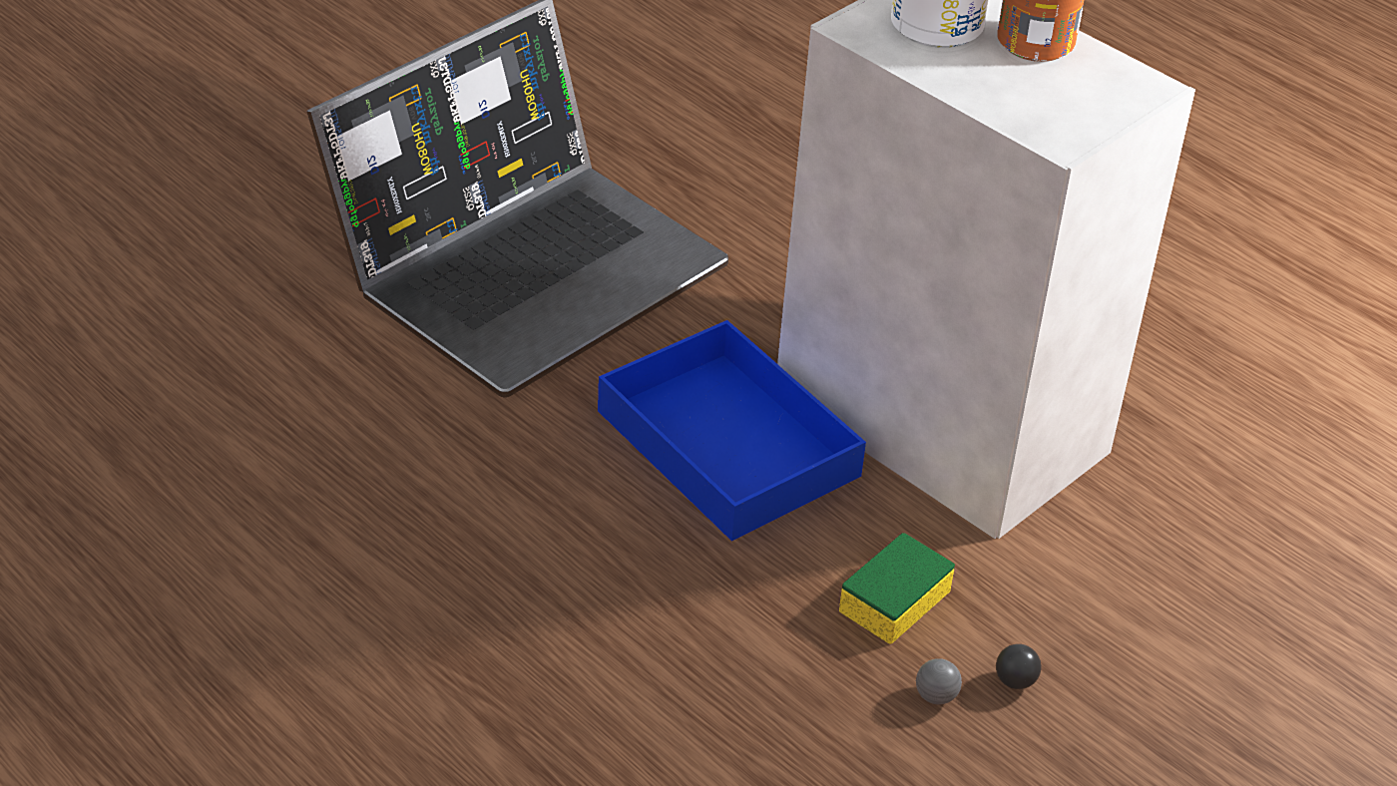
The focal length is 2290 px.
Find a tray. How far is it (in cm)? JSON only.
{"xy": [730, 429], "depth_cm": 241.9}
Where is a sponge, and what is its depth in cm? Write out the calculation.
Position in the image: (896, 588)
Edge pixels: (857, 622), (935, 552)
Apparent size = sqrt((935 - 857)**2 + (622 - 552)**2) = 105 px
Real size ~ 10.8 cm
Distance from the camera = focal length * real size / apparent size = 2290 * 10.8 / 105 = 235.5 cm
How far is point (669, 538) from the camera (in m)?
2.297
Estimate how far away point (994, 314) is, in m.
2.169
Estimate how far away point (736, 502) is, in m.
2.271
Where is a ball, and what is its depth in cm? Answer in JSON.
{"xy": [938, 681], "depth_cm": 212.2}
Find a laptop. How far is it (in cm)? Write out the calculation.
Position in the image: (495, 206)
Edge pixels: (414, 59), (589, 348)
Apparent size = sqrt((589 - 414)**2 + (348 - 59)**2) = 338 px
Real size ~ 37.7 cm
Distance from the camera = focal length * real size / apparent size = 2290 * 37.7 / 338 = 255.4 cm
